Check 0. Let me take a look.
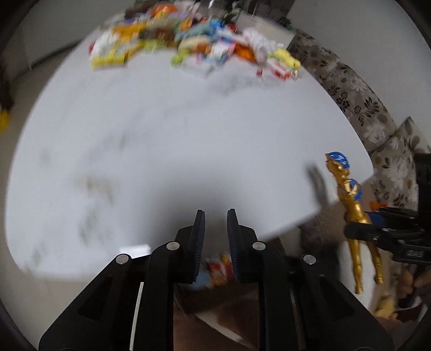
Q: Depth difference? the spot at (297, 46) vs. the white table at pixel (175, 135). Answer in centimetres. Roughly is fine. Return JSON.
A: {"value_cm": 103}
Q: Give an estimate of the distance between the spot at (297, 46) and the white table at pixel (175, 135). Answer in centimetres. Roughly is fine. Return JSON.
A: {"value_cm": 192}
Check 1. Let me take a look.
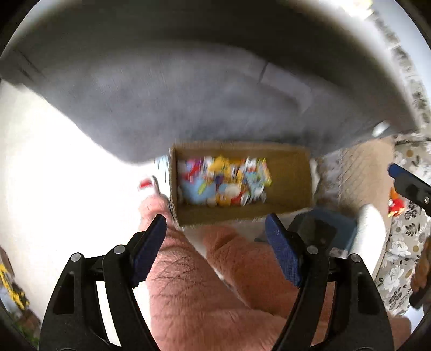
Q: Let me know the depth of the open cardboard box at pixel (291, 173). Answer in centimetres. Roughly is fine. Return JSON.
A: {"value_cm": 53}
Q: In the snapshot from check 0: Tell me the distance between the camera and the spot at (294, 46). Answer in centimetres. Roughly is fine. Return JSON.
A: {"value_cm": 125}
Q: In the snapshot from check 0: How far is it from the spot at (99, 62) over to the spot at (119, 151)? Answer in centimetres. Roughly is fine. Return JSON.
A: {"value_cm": 23}
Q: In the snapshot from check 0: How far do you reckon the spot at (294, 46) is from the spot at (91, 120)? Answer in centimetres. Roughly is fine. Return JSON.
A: {"value_cm": 199}
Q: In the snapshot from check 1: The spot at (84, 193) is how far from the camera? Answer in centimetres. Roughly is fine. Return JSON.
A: {"value_cm": 63}
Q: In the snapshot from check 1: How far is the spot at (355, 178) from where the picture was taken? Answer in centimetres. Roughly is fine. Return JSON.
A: {"value_cm": 60}
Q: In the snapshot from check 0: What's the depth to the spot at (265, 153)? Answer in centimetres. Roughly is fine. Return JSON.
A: {"value_cm": 20}
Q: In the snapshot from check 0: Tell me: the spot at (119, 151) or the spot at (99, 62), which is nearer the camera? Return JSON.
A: {"value": "spot at (119, 151)"}
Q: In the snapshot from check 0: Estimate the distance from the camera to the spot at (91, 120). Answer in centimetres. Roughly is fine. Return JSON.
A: {"value_cm": 16}
